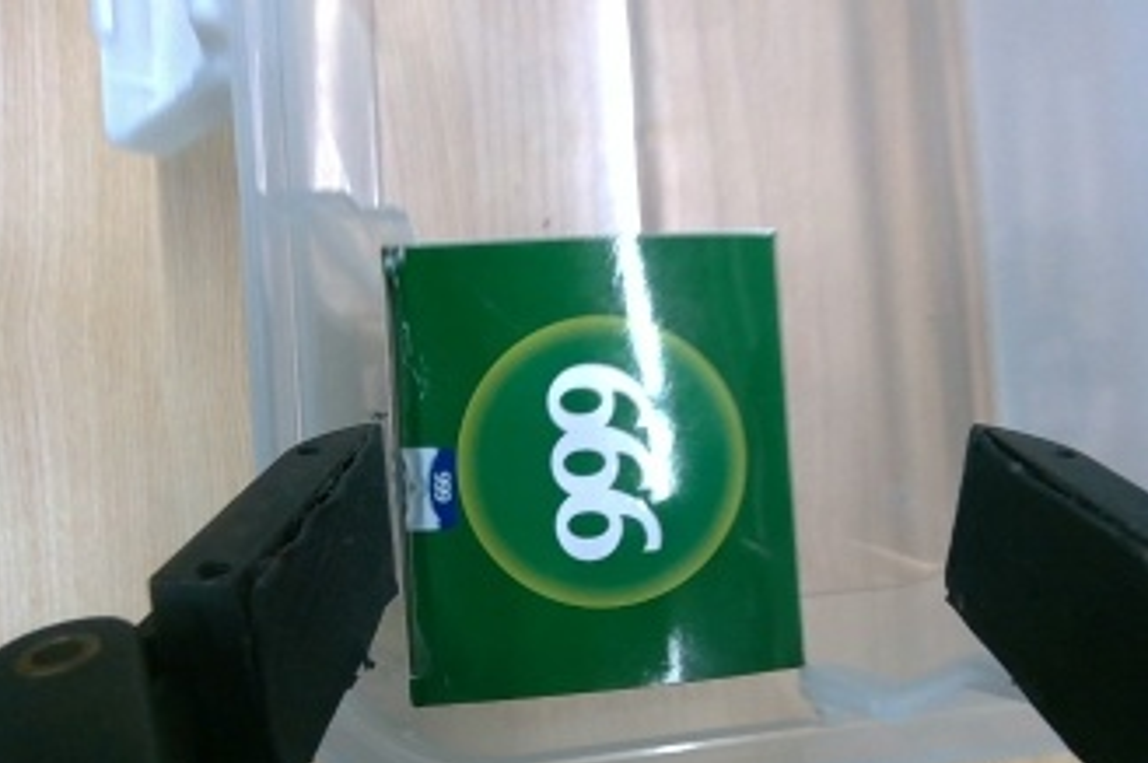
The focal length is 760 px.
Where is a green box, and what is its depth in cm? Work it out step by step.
Pixel: (593, 393)
Endpoints: (583, 241), (607, 688)
Size in the image = √((607 - 583)² + (688 - 241)²) = 448 px
Physical size ≈ 8.4 cm
Depth = focal length · physical size / size in the image = 760 · 8.4 / 448 = 14.2 cm
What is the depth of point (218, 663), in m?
0.064
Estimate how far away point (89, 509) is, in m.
0.205
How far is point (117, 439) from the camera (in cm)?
20.7
